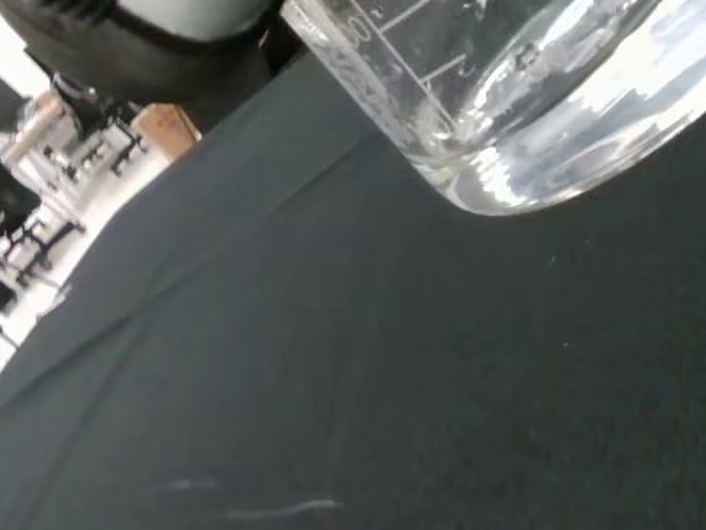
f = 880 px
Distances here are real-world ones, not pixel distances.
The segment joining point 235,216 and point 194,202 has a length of 12.8 centimeters.
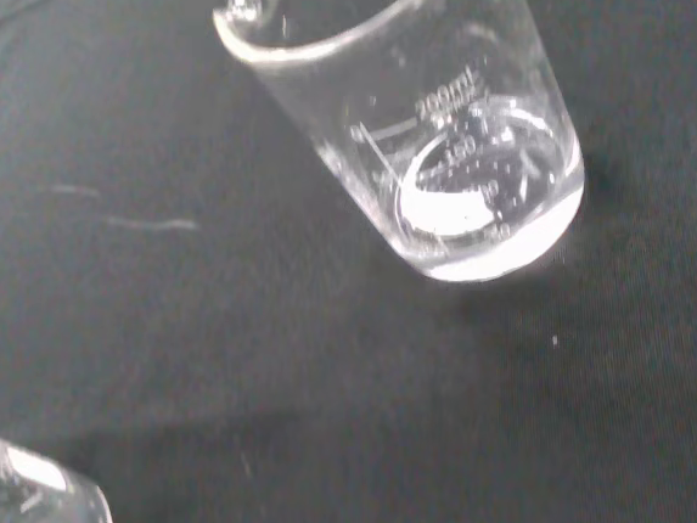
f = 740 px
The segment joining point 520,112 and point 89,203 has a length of 23.8 centimeters.
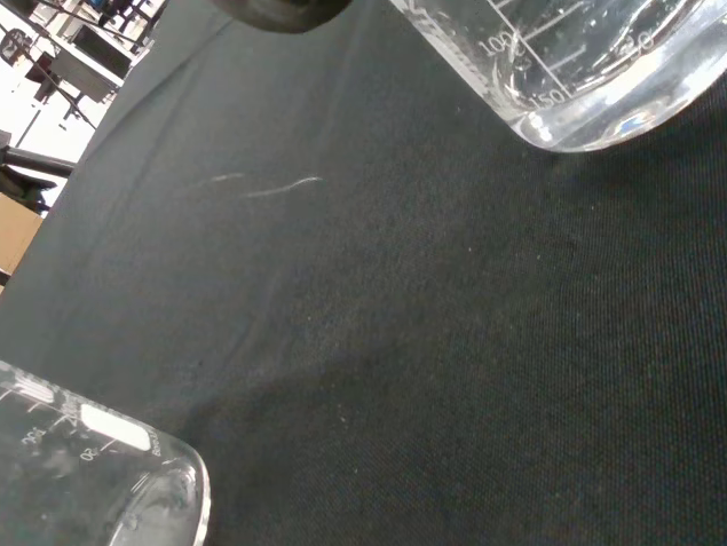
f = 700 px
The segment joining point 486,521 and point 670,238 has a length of 6.3 centimeters.
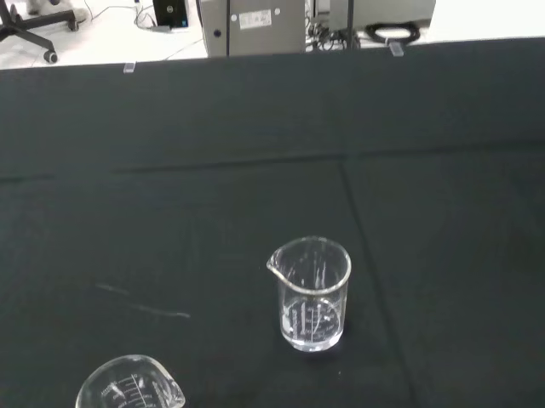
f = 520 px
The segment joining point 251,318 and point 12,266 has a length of 29.0 centimeters.
